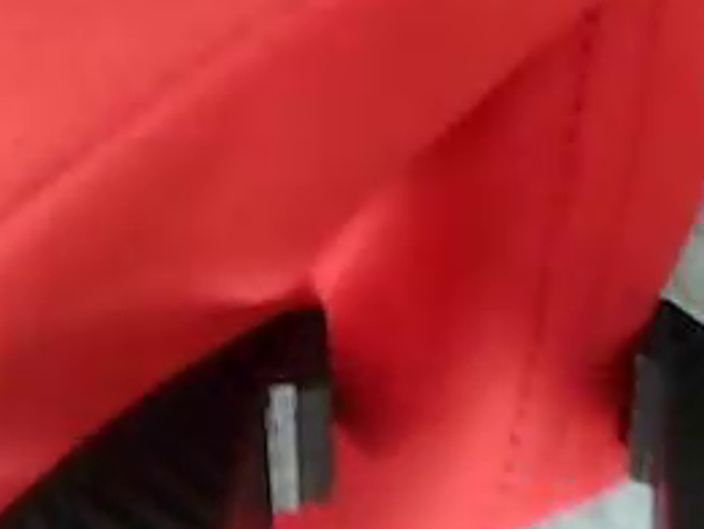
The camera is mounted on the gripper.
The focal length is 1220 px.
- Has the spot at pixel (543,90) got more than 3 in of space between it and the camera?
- yep
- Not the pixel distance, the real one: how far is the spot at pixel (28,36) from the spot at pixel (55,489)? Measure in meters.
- 0.037 m
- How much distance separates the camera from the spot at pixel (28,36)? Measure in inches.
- 3.9 in
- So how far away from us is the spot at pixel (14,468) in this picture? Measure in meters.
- 0.122 m
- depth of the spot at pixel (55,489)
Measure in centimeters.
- 10.3 cm
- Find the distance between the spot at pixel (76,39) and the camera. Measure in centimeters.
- 9.8 cm
